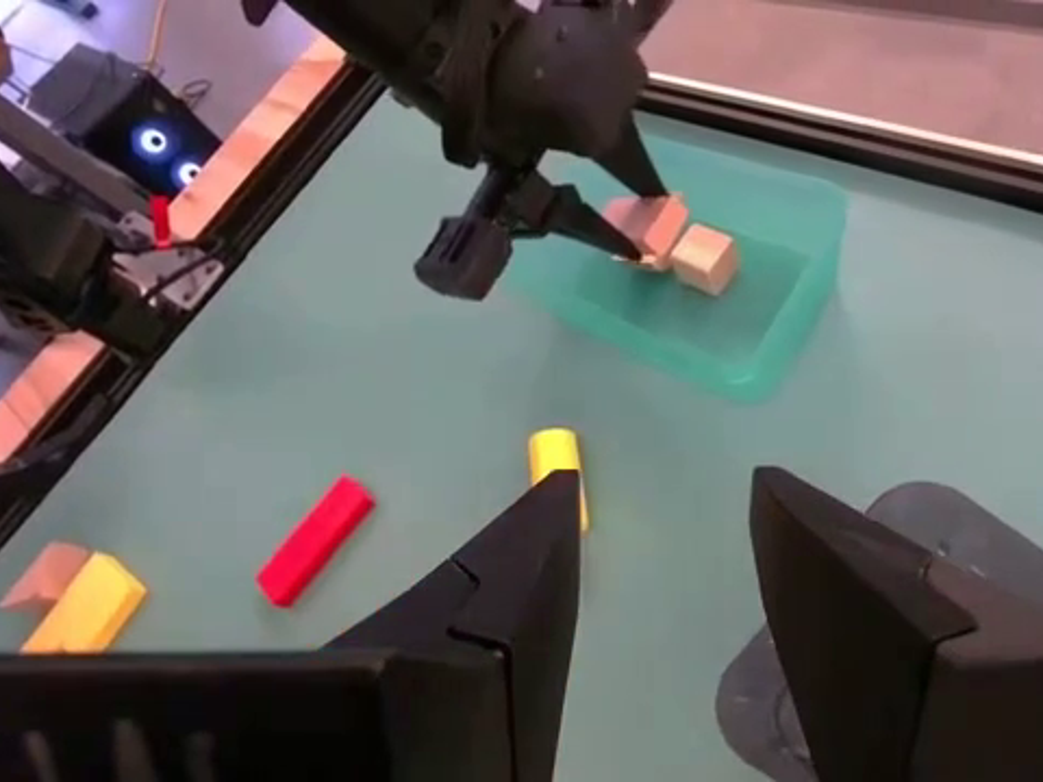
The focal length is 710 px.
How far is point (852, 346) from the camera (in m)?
0.42
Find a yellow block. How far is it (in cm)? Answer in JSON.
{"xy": [105, 594], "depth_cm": 51.9}
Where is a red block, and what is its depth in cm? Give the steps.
Pixel: (322, 531)
Opposite edges: (268, 596), (360, 486)
Apparent size = sqrt((360 - 268)^2 + (596 - 486)^2) = 143 px
Actual size ≈ 9.2 cm
Distance = focal length * actual size / apparent size = 710 * 9.2 / 143 = 45.7 cm
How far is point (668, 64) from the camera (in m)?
1.88
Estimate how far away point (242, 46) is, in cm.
273.5
